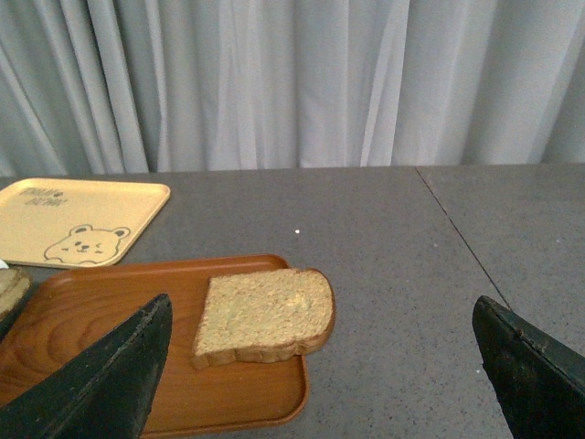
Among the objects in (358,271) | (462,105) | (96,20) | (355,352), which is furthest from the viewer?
(462,105)

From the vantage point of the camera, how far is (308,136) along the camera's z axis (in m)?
0.680

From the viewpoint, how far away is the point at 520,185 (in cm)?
66.0

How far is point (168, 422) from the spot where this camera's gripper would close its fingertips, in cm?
27.7

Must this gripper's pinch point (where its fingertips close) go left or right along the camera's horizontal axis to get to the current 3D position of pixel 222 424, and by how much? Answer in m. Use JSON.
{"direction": "left", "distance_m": 0.067}

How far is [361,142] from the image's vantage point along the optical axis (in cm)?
68.1

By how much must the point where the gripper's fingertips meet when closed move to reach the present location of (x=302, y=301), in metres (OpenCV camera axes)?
(0.002, 0.061, 0.293)

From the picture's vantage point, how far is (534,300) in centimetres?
42.1

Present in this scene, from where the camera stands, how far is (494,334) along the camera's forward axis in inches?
3.49

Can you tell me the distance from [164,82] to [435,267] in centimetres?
52.4

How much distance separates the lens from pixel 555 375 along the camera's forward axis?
2.80 inches

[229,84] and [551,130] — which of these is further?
[551,130]

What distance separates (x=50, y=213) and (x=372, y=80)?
0.574 m

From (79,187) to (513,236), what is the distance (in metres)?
0.737

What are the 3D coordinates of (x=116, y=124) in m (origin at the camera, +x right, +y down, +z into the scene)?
(-0.325, -0.183, 0.667)

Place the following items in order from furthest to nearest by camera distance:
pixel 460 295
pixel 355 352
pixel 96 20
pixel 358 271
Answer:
pixel 96 20
pixel 358 271
pixel 460 295
pixel 355 352

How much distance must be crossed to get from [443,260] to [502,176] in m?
0.317

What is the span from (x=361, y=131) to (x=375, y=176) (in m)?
0.090

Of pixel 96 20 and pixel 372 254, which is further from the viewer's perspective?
pixel 96 20

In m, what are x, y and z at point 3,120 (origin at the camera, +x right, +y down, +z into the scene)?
(-0.534, -0.191, 0.664)

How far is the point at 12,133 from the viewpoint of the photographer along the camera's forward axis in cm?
68.0

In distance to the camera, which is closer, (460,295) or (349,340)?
(349,340)

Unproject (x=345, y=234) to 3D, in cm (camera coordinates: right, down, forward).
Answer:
(7.7, 1.6, 53.5)

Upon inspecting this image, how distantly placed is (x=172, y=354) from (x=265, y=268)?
158 millimetres

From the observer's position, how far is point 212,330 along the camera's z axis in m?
0.375

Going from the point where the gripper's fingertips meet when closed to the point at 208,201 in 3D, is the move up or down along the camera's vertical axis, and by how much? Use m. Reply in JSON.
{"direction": "up", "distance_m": 0.061}

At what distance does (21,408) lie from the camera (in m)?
0.061
